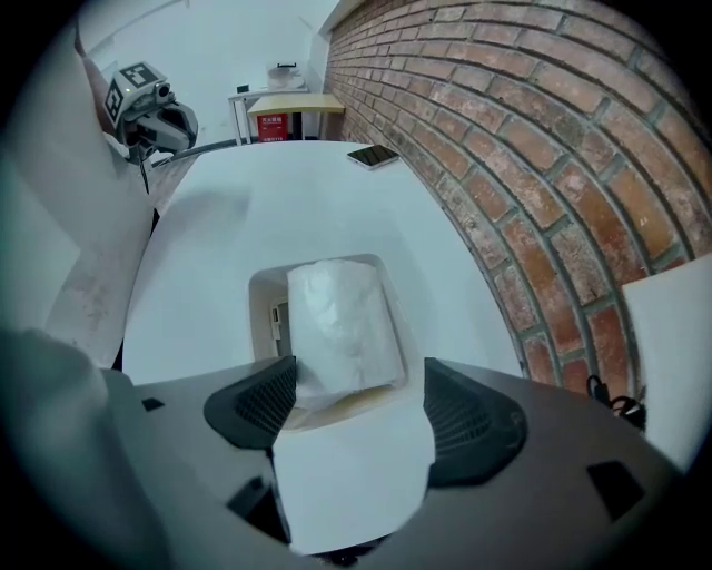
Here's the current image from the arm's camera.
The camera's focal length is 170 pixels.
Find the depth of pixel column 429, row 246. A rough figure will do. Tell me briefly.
Looking through the camera, pixel column 429, row 246 is about 28 cm away.
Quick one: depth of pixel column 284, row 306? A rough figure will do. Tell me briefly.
In camera coordinates, pixel column 284, row 306 has a depth of 19 cm.
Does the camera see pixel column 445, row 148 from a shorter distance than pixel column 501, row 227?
No
